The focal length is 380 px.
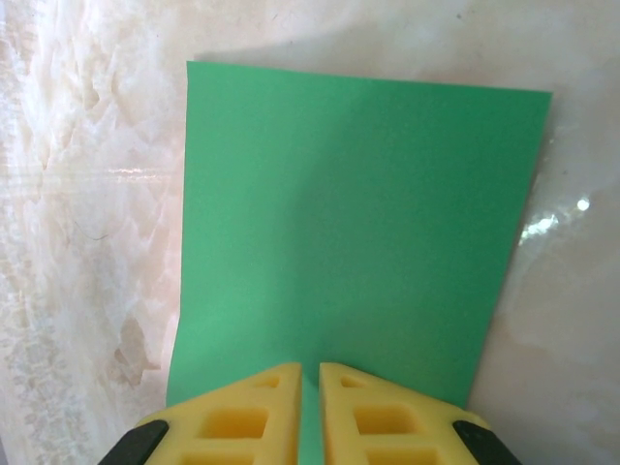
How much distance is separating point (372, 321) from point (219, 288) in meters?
0.050

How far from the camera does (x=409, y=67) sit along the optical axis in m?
0.068

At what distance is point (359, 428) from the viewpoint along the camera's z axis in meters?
0.071

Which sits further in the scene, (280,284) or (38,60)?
(38,60)

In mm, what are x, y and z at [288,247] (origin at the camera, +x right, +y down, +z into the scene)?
(-5, 3, 91)

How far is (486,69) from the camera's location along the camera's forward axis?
0.060m

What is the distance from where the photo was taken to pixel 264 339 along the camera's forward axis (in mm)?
104

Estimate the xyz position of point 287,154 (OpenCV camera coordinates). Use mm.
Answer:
(-5, -18, 86)

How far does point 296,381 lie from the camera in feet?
0.260

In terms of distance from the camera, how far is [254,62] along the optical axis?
0.302ft

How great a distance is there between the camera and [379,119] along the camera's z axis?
0.232 feet

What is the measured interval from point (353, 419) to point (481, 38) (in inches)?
2.60

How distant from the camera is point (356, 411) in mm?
69

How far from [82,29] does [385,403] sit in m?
0.172

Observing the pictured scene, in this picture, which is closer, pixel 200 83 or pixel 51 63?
pixel 200 83

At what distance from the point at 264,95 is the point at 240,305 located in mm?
56

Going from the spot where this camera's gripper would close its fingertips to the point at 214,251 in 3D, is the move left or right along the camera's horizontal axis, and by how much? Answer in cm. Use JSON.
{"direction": "left", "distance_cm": 2.8}

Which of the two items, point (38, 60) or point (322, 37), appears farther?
point (38, 60)

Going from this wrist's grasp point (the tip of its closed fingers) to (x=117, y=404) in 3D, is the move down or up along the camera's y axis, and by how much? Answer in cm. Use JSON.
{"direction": "down", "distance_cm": 5.0}

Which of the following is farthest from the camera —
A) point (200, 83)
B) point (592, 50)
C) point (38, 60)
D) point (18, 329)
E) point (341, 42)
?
point (18, 329)

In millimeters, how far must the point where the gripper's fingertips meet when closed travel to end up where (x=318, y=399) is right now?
6

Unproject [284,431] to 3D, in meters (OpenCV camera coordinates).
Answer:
(-0.004, 0.031, 0.061)

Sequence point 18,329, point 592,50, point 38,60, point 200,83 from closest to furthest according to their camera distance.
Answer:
point 592,50, point 200,83, point 38,60, point 18,329

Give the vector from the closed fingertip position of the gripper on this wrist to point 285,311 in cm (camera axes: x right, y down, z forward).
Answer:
(-0.7, -1.6, 0.3)

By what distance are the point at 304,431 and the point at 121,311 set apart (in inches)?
4.27

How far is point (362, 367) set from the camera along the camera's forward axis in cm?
8.5

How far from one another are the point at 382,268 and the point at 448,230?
0.016 m
